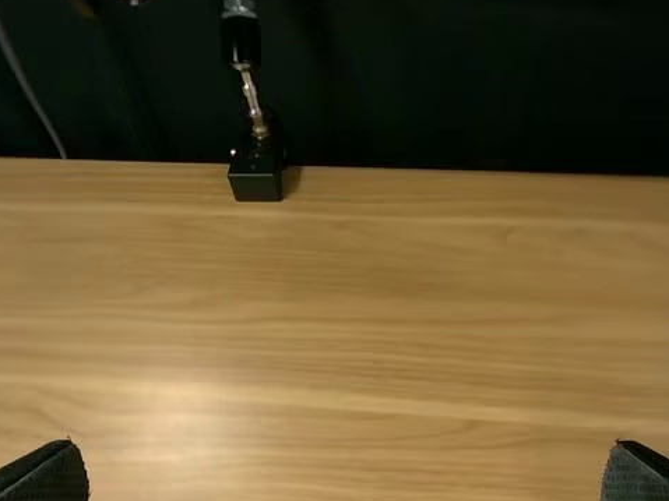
Q1. Depth to the surface at <626, 451>, please.
A1. 8.5 centimeters

Q2. Depth to the surface at <489, 398>, please.
A2. 37.5 centimeters

Q3. Depth to the surface at <437, 133>, please.
A3. 60.7 centimeters

Q4. Depth to the surface at <630, 306>, please.
A4. 40.7 centimeters

Q5. Depth to the surface at <118, 39>, please.
A5. 59.5 centimeters

Q6. Depth to the surface at <416, 23>, please.
A6. 51.8 centimeters

